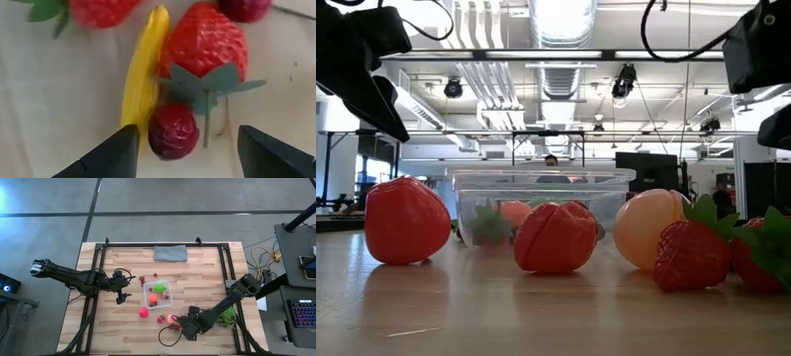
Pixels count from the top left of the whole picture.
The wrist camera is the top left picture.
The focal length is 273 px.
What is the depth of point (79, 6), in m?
0.09
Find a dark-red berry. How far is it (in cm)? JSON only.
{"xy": [174, 131], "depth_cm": 9.8}
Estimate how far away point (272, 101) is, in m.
0.12
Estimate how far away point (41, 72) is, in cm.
11.4
